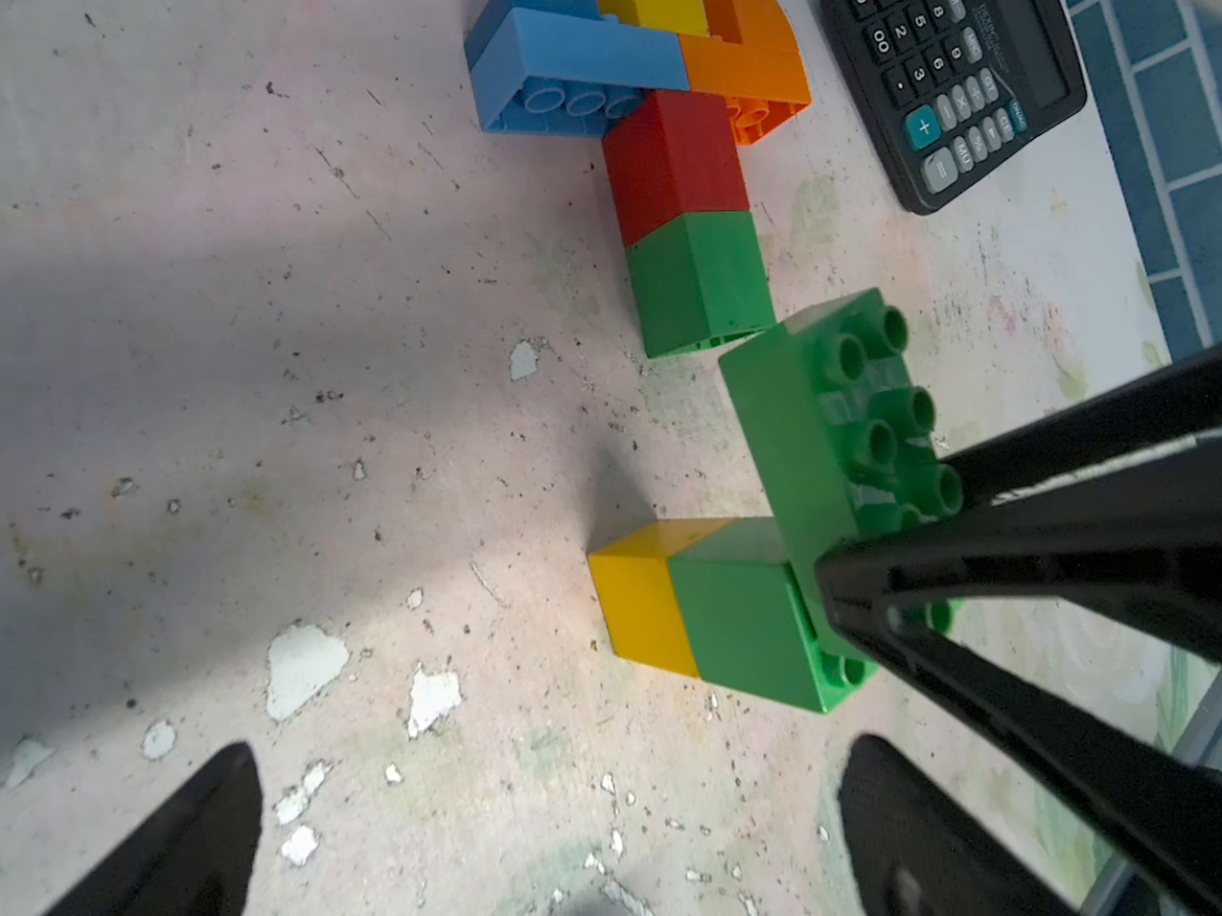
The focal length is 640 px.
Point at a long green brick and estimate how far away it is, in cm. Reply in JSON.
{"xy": [698, 266], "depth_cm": 20.2}
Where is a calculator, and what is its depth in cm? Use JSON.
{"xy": [947, 27], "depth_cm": 32.8}
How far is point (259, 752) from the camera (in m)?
0.151
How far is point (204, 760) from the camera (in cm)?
14.5
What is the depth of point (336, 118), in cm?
18.4
